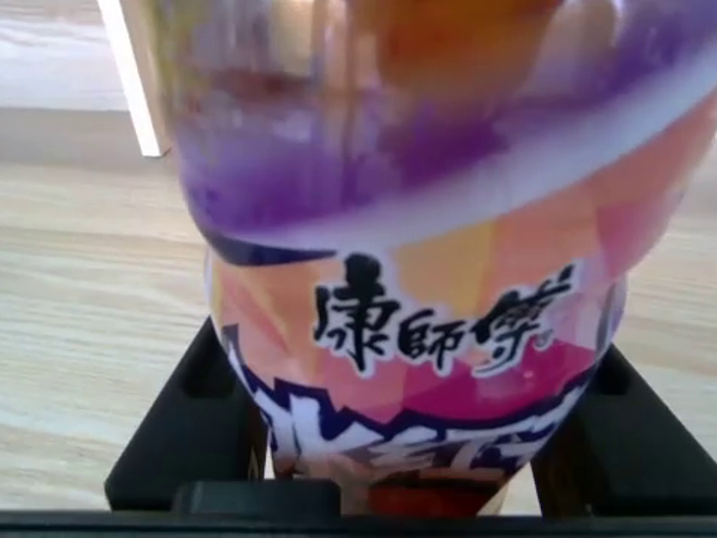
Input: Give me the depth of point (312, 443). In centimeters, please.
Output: 7.3
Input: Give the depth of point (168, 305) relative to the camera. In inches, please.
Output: 10.6
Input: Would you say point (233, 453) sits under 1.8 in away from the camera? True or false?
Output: False
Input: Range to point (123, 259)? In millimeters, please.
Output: 306
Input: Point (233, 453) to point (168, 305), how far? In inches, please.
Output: 8.4
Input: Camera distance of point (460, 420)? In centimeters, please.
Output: 6.6
